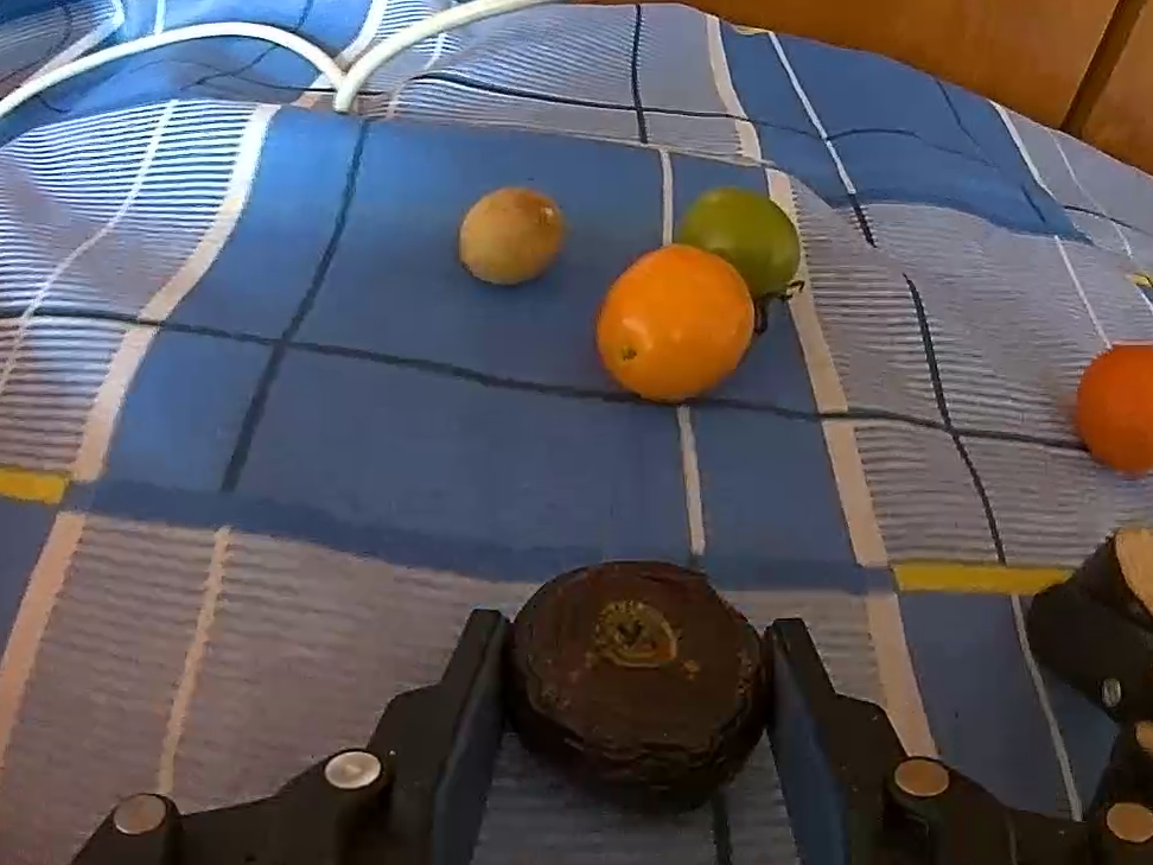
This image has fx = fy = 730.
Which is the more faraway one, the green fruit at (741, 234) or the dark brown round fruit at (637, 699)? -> the green fruit
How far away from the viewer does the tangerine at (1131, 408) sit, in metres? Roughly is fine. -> 0.17 metres
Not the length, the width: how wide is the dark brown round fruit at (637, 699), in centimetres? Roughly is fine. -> 4 centimetres
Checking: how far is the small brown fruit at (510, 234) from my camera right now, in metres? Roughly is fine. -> 0.18 metres
